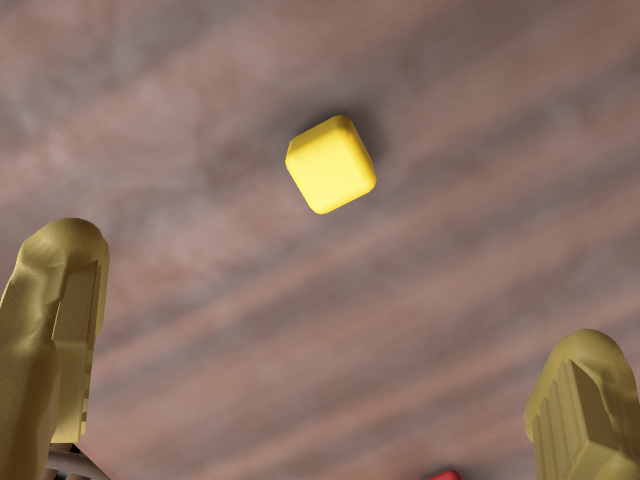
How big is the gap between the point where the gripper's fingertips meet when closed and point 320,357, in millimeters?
190

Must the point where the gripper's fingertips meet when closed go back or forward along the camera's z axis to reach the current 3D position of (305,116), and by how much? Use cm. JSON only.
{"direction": "forward", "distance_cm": 12.8}

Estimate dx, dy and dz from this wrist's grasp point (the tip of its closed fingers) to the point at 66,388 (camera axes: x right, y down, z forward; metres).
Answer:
(-0.044, 0.004, -0.040)

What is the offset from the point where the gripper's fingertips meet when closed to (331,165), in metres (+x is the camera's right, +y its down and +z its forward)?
(0.002, -0.051, 0.104)

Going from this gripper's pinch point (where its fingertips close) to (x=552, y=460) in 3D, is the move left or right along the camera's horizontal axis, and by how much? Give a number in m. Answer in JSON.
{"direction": "right", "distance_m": 0.043}

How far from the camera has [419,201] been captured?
279 millimetres

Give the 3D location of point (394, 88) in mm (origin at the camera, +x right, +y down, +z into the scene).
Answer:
(33, -68, 256)

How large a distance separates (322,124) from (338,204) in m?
0.037

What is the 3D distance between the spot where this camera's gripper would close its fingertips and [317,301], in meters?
0.170

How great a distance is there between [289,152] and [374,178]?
0.124 feet

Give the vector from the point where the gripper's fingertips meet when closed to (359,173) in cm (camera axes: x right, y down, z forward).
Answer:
(1.4, -4.8, 10.6)

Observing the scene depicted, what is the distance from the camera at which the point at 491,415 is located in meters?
0.335

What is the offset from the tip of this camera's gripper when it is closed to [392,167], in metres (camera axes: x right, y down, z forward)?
(0.032, -0.054, 0.138)

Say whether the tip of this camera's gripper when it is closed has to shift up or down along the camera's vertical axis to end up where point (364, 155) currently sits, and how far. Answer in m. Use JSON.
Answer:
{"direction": "up", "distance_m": 0.056}

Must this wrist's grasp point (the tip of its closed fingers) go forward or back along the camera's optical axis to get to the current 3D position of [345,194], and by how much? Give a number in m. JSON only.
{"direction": "forward", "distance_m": 0.110}

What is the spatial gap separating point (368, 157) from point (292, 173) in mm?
35

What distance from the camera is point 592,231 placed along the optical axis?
285mm

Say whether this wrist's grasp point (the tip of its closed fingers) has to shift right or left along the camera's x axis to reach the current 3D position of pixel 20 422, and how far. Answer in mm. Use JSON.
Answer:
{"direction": "left", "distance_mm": 43}

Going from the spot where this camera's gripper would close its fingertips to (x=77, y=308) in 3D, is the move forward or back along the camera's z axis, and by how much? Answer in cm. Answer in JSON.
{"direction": "back", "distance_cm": 3.5}

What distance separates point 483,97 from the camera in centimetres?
25.8
